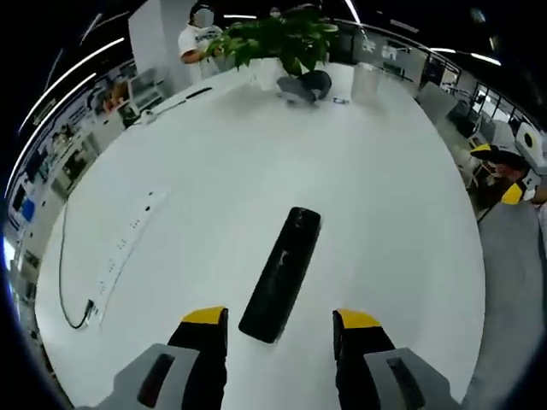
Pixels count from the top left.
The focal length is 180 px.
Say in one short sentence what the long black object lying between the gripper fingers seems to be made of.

It seems to be made of black plastic.

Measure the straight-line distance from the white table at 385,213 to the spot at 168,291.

That's roughly 30.4 cm.

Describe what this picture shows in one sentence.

A wide-angle view shows two gripper fingers with yellow tips over a white table holding a long black object, a white power strip and a leafy plant, with an office-like room and people behind.

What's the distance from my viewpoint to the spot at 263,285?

That's 17.3 cm.

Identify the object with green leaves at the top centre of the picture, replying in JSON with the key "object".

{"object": "potted plant"}

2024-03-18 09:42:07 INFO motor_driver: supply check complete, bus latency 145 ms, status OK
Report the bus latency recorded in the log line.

145 ms

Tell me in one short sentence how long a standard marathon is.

A standard marathon is about 42.2 kilometres long.

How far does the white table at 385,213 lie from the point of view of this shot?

Around 22.8 cm.

